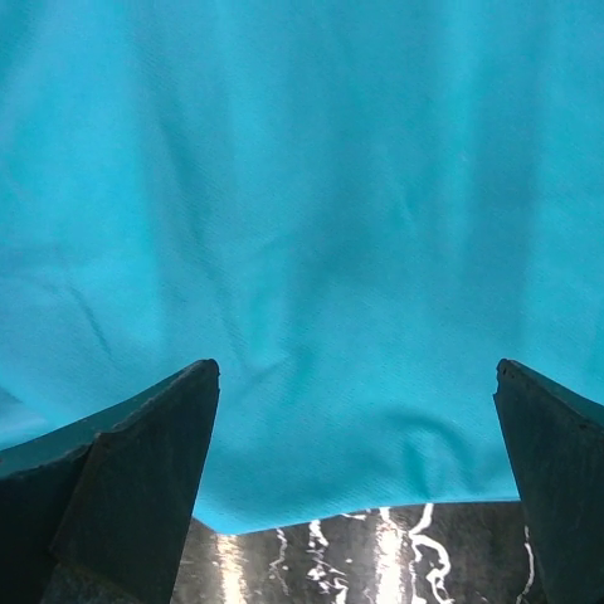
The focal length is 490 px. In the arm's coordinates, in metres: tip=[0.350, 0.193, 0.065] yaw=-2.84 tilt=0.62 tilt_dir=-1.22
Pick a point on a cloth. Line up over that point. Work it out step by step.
Cloth: at (352, 201)
Spot straight below the gripper: (359, 323)
Offset right in the image ~ -0.002 m
Offset up in the image ~ 0.049 m
Image right, in the arm's axes = (cos(yaw), sin(yaw)) = (cos(-2.84), sin(-2.84)) = (-0.955, -0.297)
Image up, in the arm's axes = (-sin(yaw), cos(yaw)) = (0.297, -0.955)
Move = offset right * image right + offset up * image up = -0.002 * (-0.955, -0.297) + 0.049 * (0.297, -0.955) = (0.016, -0.046) m
Target = tip + move = (0.350, 0.193) + (0.016, -0.046) = (0.366, 0.147) m
Distance to move = sqrt(0.016**2 + (-0.046)**2) = 0.049 m
Lined up already (within 0.02 m)? 0.049 >= 0.02, so no
